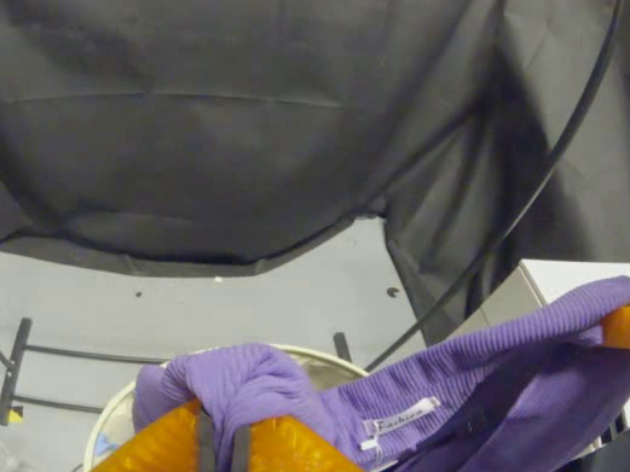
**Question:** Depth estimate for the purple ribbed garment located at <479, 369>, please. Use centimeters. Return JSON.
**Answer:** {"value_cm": 19.9}

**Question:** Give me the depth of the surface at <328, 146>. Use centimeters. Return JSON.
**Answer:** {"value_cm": 109.2}

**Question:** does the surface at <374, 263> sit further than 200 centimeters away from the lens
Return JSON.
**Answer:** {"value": false}

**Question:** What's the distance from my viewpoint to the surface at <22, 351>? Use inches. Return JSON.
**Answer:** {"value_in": 32.4}

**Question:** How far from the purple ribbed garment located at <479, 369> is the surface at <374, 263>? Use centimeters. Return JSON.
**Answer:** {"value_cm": 123.8}

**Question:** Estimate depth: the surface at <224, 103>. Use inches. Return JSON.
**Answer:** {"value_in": 35.2}

